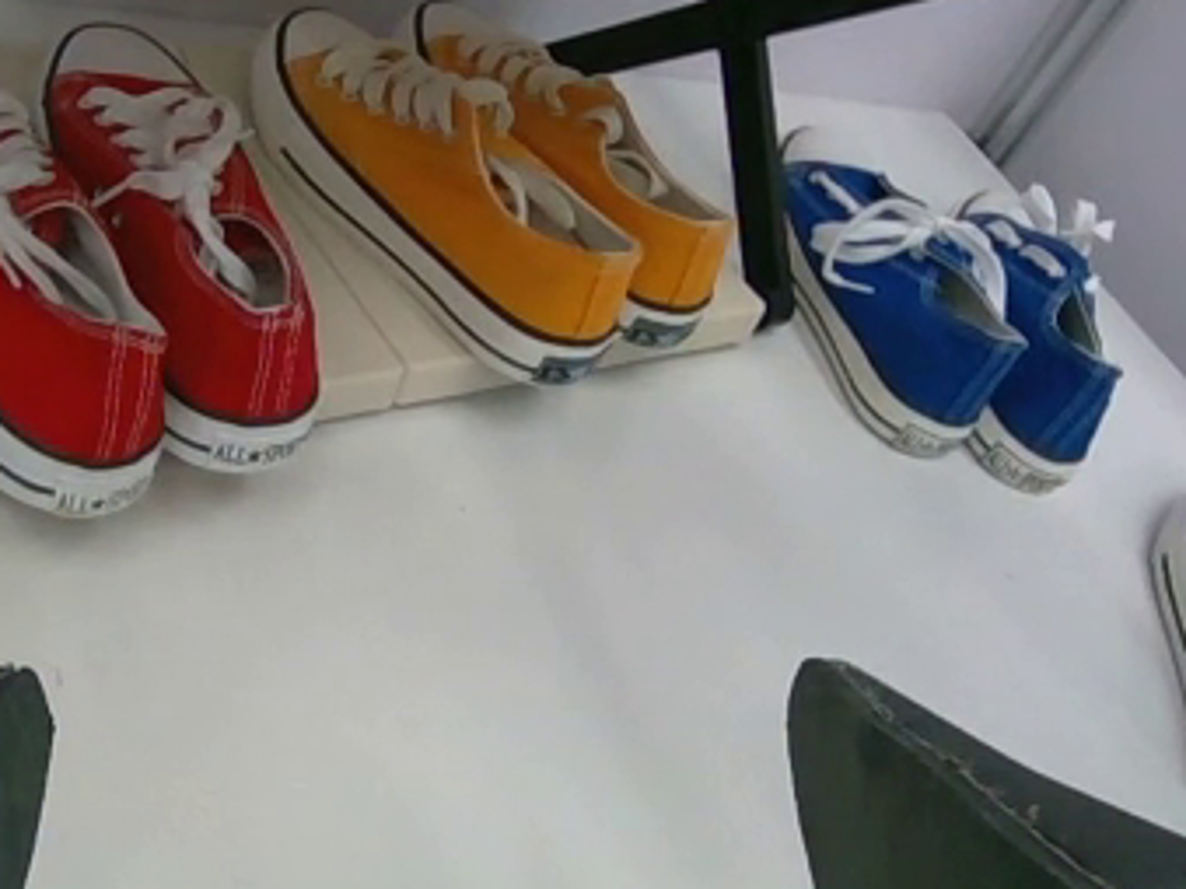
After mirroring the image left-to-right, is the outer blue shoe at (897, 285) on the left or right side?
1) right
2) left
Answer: 2
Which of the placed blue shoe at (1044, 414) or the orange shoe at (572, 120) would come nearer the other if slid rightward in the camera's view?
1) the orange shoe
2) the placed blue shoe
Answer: 1
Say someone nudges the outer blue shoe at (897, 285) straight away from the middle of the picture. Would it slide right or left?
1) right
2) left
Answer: 1
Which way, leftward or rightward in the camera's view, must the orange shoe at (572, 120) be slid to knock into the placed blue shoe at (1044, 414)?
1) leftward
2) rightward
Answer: 2
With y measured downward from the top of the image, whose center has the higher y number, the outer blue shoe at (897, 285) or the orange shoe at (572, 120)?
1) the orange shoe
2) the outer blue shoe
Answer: 2
